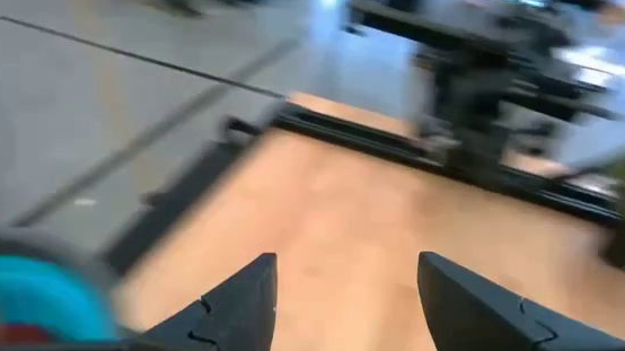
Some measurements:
Compared with the jaws, the bowl at (26,305) is off to the left.
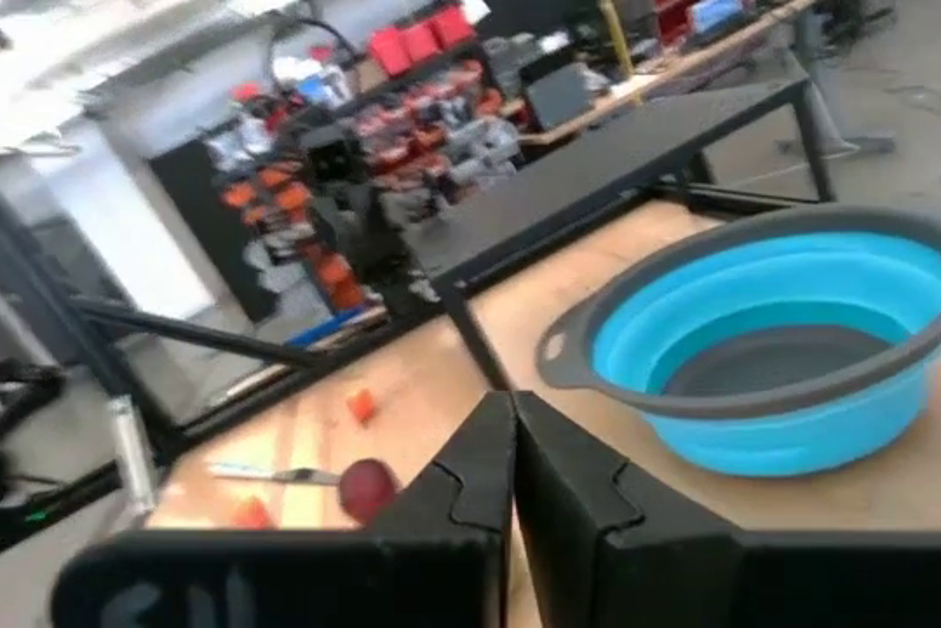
Compared with the jaws, the blue bowl at (781,349) is off to the right.
